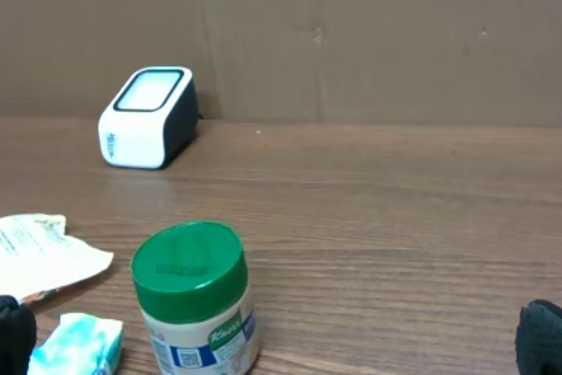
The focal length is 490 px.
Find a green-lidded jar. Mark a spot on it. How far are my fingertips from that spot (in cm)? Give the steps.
Where the fingertips would meet: at (283, 324), depth ≈ 9.5 cm
Green-lidded jar: at (189, 266), depth ≈ 28.0 cm
Forward = object depth - fingertip depth = 28.0 - 9.5 = 18.5 cm
Right of the fingertips ≈ -5.4 cm
Down from the fingertips ≈ 3.5 cm
Total distance = sqrt(forward^2 + right^2 + down^2) = sqrt(18.5^2 + (-5.4)^2 + 3.5^2) = 19.6 cm
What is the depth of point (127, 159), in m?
0.584
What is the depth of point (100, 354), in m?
0.300
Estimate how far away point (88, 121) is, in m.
0.760
